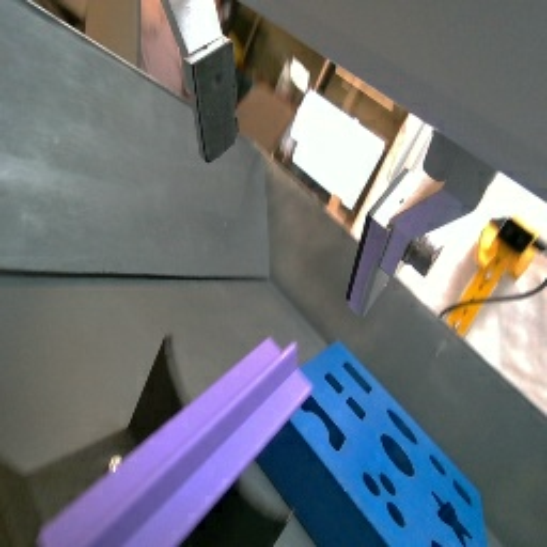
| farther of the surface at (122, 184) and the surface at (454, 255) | the surface at (454, 255) |
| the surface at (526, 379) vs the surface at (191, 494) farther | the surface at (526, 379) |
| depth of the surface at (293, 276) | 65.3 cm |
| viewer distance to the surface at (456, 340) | 53.6 cm |
